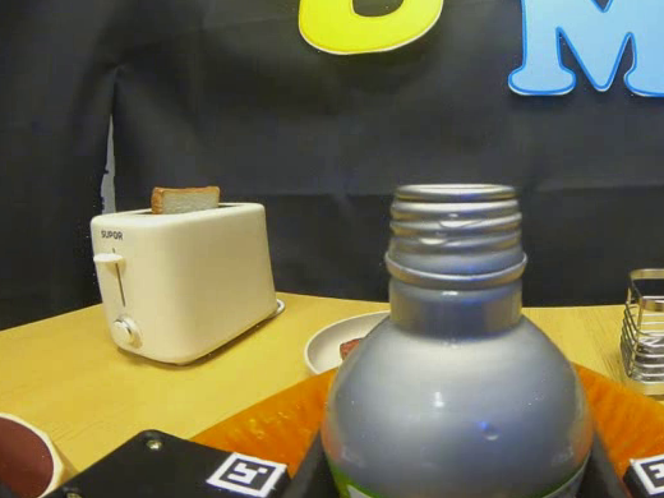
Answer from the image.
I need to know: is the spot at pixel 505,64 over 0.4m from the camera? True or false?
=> True.
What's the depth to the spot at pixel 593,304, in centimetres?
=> About 55.0cm from the camera.
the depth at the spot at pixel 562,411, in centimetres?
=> About 7.5cm from the camera.
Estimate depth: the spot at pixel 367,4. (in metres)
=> 0.619m from the camera.
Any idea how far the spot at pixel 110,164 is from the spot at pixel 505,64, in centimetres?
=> Straight line: 91.0cm.
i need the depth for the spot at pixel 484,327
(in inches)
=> 3.3in.
